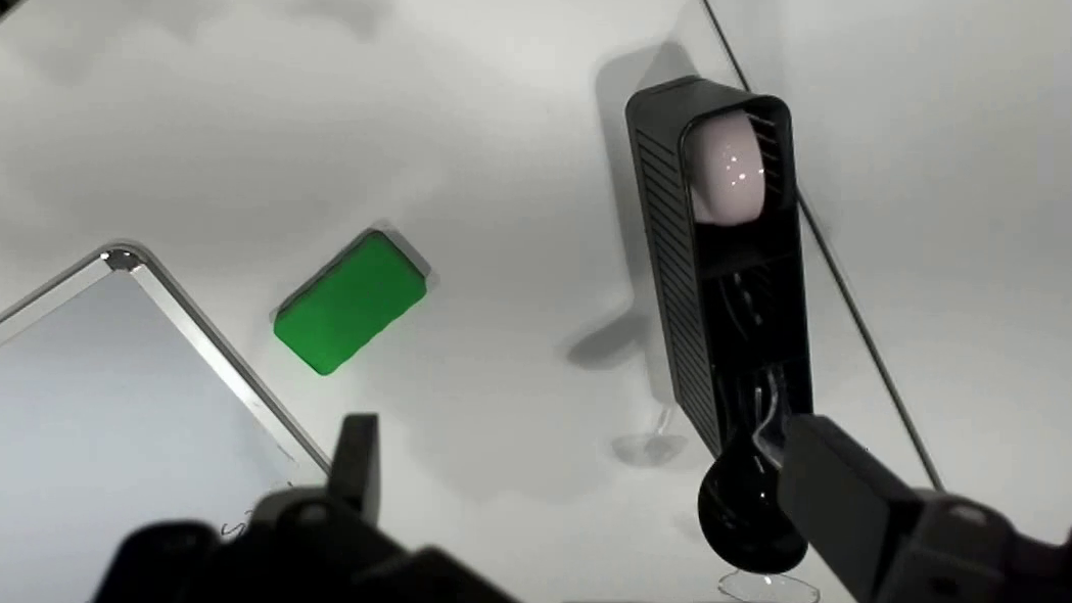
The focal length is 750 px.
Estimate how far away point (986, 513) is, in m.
0.115
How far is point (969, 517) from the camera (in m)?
0.114
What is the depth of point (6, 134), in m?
0.472
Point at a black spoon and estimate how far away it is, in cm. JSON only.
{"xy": [749, 512], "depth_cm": 40.8}
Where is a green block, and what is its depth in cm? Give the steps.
Position in the image: (351, 302)
Opposite edges: (294, 352), (412, 247)
Apparent size = √((412 − 294)² + (352 − 247)²) = 158 px
Real size ≈ 11.4 cm
Distance = focal length × real size ÷ apparent size = 750 × 11.4 ÷ 158 = 54.1 cm
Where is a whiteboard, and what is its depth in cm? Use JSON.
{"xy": [55, 426], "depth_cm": 56.0}
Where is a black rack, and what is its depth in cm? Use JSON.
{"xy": [668, 269], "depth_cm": 50.2}
